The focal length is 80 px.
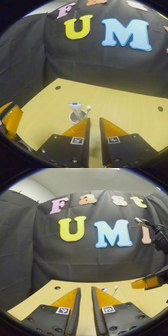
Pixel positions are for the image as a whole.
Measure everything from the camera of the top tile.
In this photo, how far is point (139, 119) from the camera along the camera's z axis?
0.31 m

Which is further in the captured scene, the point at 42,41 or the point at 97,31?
the point at 42,41

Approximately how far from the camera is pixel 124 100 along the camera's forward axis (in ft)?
1.52

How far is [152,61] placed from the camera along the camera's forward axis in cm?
31.8

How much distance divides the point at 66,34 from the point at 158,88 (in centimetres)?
97.8

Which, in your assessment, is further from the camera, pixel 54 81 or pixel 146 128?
pixel 54 81

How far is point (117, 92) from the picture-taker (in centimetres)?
54.6

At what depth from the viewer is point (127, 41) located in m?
0.36

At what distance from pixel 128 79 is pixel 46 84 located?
3.367 feet

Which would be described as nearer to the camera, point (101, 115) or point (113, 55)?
point (101, 115)

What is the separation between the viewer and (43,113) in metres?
0.43

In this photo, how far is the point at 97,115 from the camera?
1.301 feet

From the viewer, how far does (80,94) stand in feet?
1.89

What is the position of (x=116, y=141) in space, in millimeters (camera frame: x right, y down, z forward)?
(33, 72, 54)

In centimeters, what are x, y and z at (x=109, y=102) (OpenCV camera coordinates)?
(17.0, 14.4, 47.0)

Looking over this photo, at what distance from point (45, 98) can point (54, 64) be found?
0.50 m

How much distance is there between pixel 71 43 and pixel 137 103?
0.79 metres
